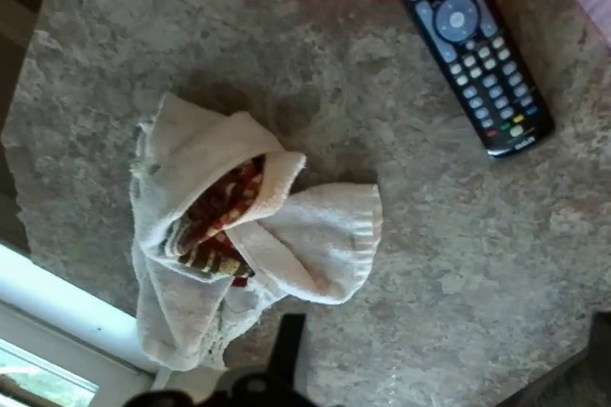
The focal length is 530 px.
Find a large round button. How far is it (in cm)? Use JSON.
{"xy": [452, 27], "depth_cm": 32.3}
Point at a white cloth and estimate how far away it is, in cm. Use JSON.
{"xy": [306, 235], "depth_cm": 42.6}
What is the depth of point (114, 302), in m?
0.53
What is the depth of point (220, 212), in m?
0.36
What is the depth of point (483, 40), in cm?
32.6
